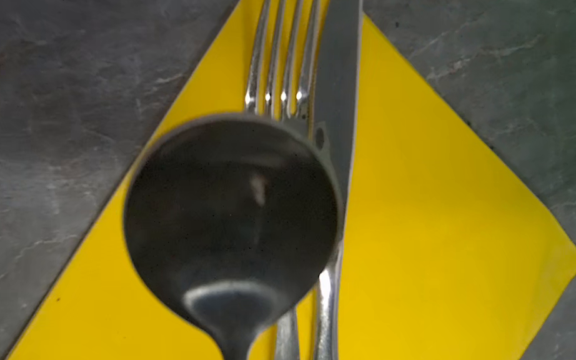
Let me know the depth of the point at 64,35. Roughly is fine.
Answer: It's 5 in away.
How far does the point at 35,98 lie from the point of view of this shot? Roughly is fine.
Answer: Roughly 5 in from the viewpoint.
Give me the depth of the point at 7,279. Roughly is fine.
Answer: Estimated at 5 in.
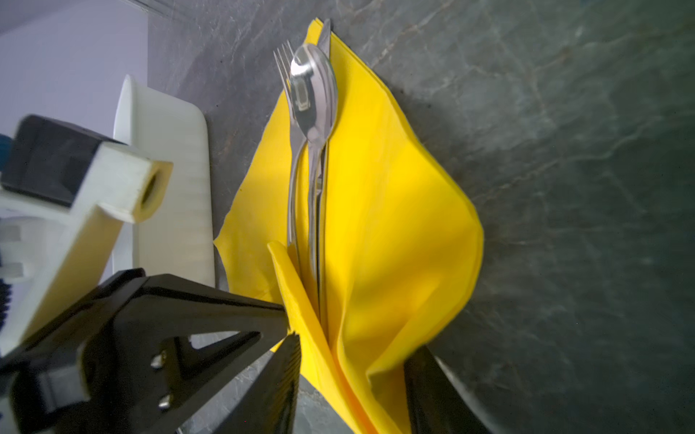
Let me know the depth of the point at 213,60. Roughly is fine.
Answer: It's 10 in away.
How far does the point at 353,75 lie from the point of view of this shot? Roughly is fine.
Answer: Roughly 5 in from the viewpoint.
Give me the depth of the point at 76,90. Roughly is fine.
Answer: Estimated at 18 in.
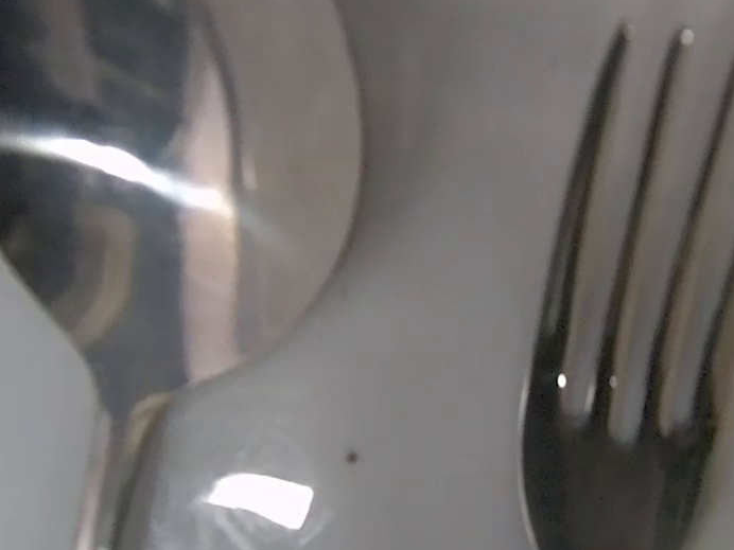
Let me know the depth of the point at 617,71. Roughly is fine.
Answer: It's 3 in away.
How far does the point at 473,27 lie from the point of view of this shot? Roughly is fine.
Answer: Roughly 3 in from the viewpoint.
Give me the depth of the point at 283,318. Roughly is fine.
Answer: Estimated at 3 in.
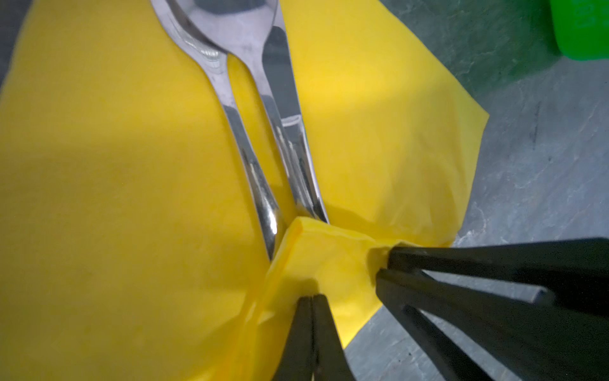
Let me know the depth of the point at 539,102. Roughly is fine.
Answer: It's 7 in away.
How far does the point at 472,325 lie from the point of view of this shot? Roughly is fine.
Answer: Roughly 3 in from the viewpoint.
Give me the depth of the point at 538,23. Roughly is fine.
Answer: Estimated at 6 in.
